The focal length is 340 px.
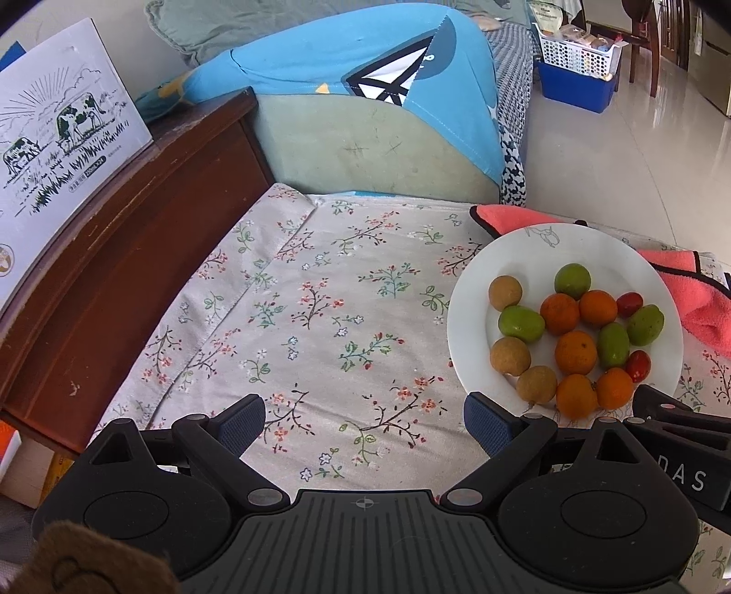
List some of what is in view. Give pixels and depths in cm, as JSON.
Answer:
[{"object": "dark wooden cabinet", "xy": [137, 220], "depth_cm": 27.8}, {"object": "blue cushion", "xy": [329, 55], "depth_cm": 28.8}]

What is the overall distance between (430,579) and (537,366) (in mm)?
201

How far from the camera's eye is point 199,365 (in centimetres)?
31.8

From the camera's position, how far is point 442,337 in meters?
0.276

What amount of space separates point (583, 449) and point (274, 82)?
447 mm

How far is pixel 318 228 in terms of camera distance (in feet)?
1.348

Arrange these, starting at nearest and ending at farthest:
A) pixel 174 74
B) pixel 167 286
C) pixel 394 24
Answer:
pixel 394 24
pixel 167 286
pixel 174 74

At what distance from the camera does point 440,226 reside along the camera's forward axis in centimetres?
36.3

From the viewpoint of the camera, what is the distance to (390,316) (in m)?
0.301

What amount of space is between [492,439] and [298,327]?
231mm

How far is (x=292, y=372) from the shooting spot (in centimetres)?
28.4

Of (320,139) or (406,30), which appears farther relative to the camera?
(320,139)

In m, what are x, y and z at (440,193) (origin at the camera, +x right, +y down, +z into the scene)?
(0.089, -0.149, 0.389)

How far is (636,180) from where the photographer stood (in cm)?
80.0

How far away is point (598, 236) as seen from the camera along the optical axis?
25.6 centimetres

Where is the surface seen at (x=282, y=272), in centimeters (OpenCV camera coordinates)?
(-9.5, -5.0, 37.7)

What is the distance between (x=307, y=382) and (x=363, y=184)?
276 mm

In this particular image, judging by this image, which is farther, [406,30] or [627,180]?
[627,180]
